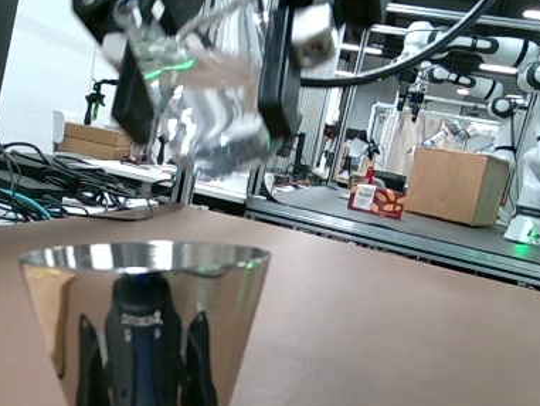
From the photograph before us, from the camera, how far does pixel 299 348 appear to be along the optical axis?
0.49 meters

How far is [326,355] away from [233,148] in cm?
31.5

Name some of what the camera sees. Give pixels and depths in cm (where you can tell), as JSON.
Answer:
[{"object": "glass", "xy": [196, 63]}, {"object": "jigger", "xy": [145, 318], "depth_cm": 8.7}]

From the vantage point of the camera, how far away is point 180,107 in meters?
0.23

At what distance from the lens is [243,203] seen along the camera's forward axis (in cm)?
182.4

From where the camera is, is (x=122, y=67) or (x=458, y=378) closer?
(x=122, y=67)

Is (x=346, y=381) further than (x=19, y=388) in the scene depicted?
Yes

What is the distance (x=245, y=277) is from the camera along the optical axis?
0.10 meters

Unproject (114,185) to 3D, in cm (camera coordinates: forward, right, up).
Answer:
(116.9, -33.9, 3.9)

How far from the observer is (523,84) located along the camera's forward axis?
7.666ft

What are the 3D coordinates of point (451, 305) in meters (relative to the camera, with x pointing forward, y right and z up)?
(0.827, 0.262, -0.151)

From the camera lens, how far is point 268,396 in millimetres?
379

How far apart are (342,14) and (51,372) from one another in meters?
0.27

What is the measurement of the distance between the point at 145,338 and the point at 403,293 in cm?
79.5

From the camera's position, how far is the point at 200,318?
9.2 centimetres

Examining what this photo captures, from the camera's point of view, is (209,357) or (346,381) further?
(346,381)

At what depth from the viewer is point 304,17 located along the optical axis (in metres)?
0.22
